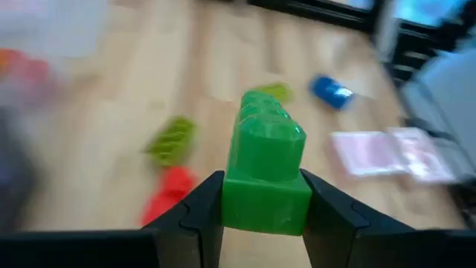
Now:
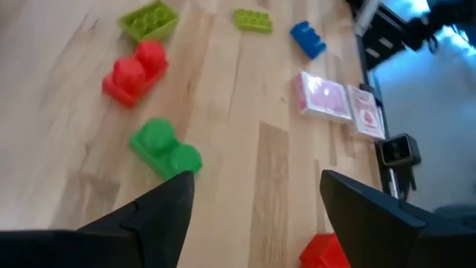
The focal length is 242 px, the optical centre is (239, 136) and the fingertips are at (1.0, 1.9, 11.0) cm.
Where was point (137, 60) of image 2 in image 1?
[169, 196]
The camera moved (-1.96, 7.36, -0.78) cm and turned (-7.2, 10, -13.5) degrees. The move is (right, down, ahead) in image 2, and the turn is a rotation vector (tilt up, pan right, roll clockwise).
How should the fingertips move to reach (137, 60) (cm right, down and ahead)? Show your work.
In image 1: (169, 196)
Lens distortion: small
With the camera's turn undone = (169, 196) rotated by (7.2, -10, 13.5) degrees = (113, 144)
Shift in y = 144 - 60 = 84 px
Pixels from centre = 144 - 136 = 8 px
Depth = (focal length * move down - pixels from centre * move ahead) / shift = (242 * 7.36 - 8 * (-0.78)) / 84 = (1781.12 - (-6.24)) / 84 = 1787.36 / 84 = 21.3 cm
Right of the camera = (x - centre x) * depth / focal length = (137 - 239) * 21.3 / 242 = -9.0 cm
Down from the camera = (y - centre y) * depth / focal length = (60 - 136) * 21.3 / 242 = -6.7 cm
Offset = (right, down, depth) - fingertips = (-9.0, -6.7, 21.3) - (1.0, 1.9, 11.0) = (-10.0, -8.6, 10.3) cm
Between the fingers? no
